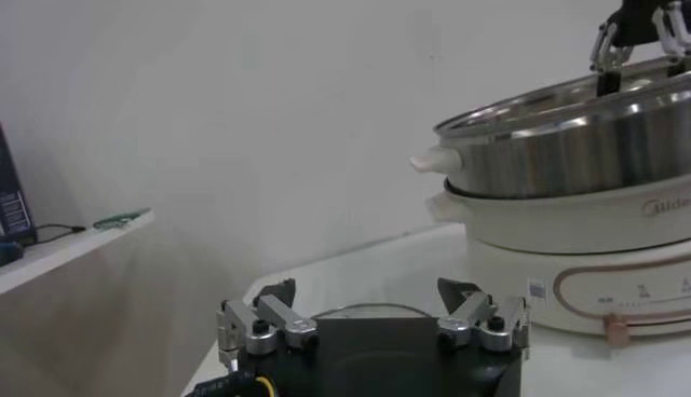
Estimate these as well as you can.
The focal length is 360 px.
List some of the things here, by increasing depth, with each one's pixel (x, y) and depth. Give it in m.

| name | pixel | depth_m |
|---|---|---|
| stainless steel steamer pot | [564, 139] | 0.283 |
| white electric cooker | [572, 197] | 0.289 |
| black box | [16, 223] | 0.671 |

